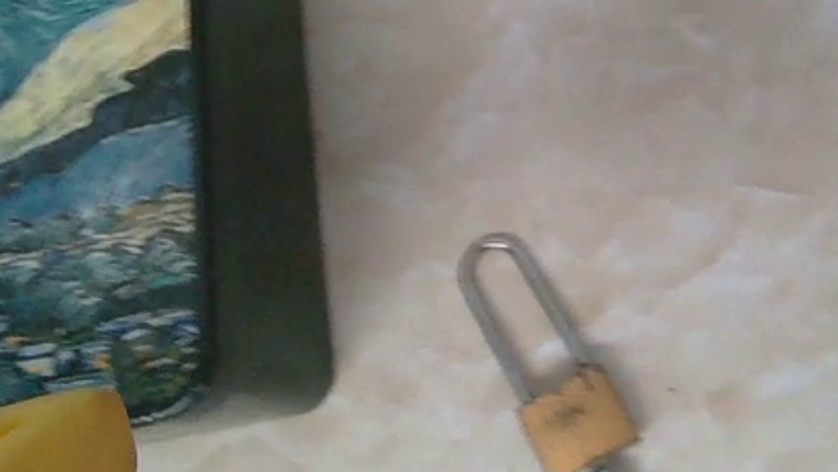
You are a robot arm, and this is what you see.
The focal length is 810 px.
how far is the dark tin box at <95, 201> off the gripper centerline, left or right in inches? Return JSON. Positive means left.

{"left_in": 4.4}

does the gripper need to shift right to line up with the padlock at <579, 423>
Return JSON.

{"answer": true}

